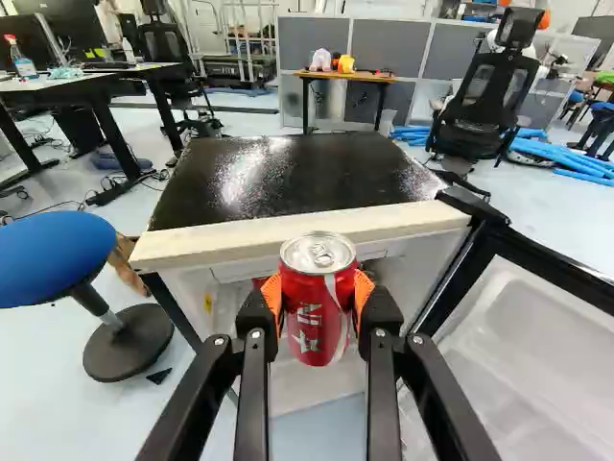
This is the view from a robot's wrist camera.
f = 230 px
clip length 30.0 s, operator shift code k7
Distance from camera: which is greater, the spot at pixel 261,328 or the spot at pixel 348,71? the spot at pixel 348,71
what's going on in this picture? a two-fingered gripper with orange tips is holding a red can in front of a shiny black-topped table, in a workspace with desks, office chairs and a blue stool.
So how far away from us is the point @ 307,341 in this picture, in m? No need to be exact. That's 0.2 meters.
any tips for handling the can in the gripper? hold it gently around the sides so the thin metal doesn't dent, and keep it upright.
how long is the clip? 30.0 s
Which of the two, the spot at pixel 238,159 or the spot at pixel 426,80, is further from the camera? The spot at pixel 426,80 is further away.
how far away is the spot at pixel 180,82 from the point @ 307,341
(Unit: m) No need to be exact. I get 3.1 meters.
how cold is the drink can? can't tell from the photo
